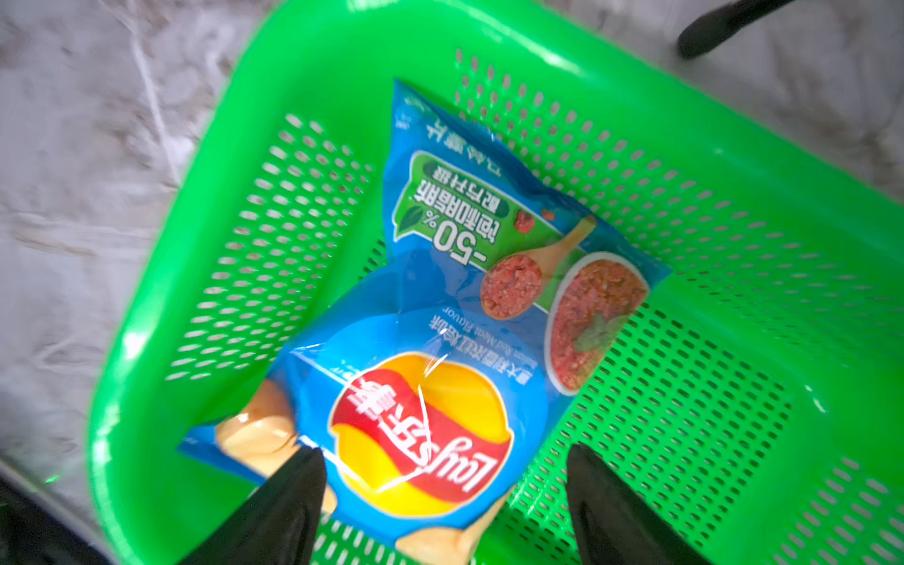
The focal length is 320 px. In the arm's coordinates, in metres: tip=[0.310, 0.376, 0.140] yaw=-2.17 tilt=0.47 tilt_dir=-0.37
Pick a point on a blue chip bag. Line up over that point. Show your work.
Blue chip bag: at (431, 381)
Going straight down, the gripper lands at: (456, 411)
Gap right in the picture ≈ -0.011 m
Gap up in the picture ≈ 0.012 m
Picture right, in the arm's axes = (cos(yaw), sin(yaw)) = (cos(-2.17), sin(-2.17)) = (-0.564, -0.826)
Picture up, in the arm's axes = (-sin(yaw), cos(yaw)) = (0.826, -0.564)
Move = gap right · picture right + gap up · picture up = -0.011 · (-0.564, -0.826) + 0.012 · (0.826, -0.564) = (0.016, 0.002) m
New position = tip + move = (0.310, 0.376) + (0.016, 0.002) = (0.326, 0.378) m
Distance to move = √(0.016² + 0.002²) = 0.016 m
Already lined up (within 0.02 m)? 0.016 < 0.02, so yes
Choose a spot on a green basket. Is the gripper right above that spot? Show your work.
Green basket: at (739, 405)
Going straight down, the gripper lands at: (456, 411)
Gap right in the picture ≈ 0.167 m
Gap up in the picture ≈ -0.021 m
Picture right, in the arm's axes = (cos(yaw), sin(yaw)) = (cos(-2.17), sin(-2.17)) = (-0.564, -0.826)
Picture up, in the arm's axes = (-sin(yaw), cos(yaw)) = (0.826, -0.564)
Move = gap right · picture right + gap up · picture up = 0.167 · (-0.564, -0.826) + (-0.021) · (0.826, -0.564) = (-0.112, -0.126) m
New position = tip + move = (0.310, 0.376) + (-0.112, -0.126) = (0.198, 0.250) m
Distance to move = √((-0.112)² + (-0.126)²) = 0.169 m
Lined up (within 0.02 m)? 0.169 ≥ 0.02, so no
